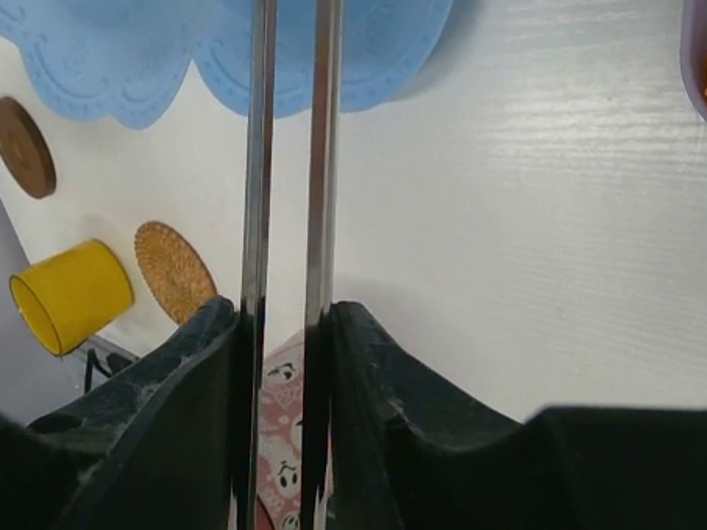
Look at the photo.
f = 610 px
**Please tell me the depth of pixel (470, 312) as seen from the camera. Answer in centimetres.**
About 32.1 cm.

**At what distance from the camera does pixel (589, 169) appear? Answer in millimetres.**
244 mm.

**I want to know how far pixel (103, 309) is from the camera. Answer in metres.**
I'd estimate 0.567 m.

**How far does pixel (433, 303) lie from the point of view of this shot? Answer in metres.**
Roughly 0.334 m.

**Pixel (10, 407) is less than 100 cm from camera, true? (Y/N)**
Y.

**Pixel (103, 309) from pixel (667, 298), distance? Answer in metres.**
Straight line: 0.480 m.

